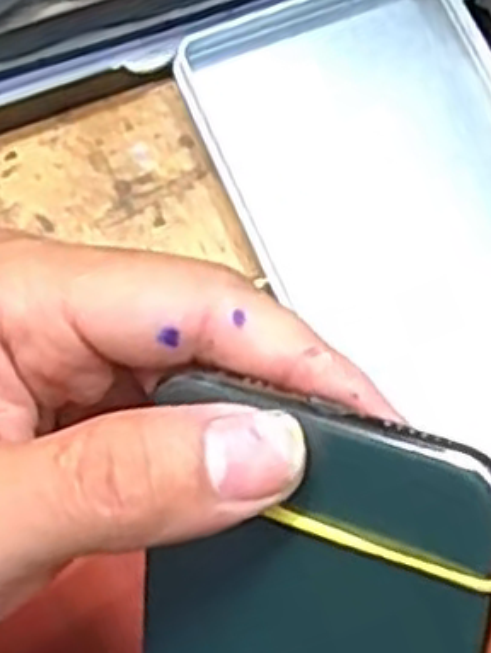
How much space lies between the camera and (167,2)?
0.393 metres

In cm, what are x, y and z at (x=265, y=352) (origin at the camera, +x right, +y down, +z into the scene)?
(0.4, 0.5, 20.2)

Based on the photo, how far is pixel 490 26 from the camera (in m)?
0.392

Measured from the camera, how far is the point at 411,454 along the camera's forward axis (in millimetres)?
189

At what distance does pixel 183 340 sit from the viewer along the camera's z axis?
205 mm

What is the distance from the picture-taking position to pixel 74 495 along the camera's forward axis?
0.187 meters

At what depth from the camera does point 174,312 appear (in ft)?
0.669

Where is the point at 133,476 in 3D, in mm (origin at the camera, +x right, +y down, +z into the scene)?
(-18, 25, 186)

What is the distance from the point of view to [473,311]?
1.214ft

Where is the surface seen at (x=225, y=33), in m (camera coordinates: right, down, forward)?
(-0.006, -0.101, 0.398)

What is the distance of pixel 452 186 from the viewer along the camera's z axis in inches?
15.04

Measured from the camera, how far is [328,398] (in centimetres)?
19.8
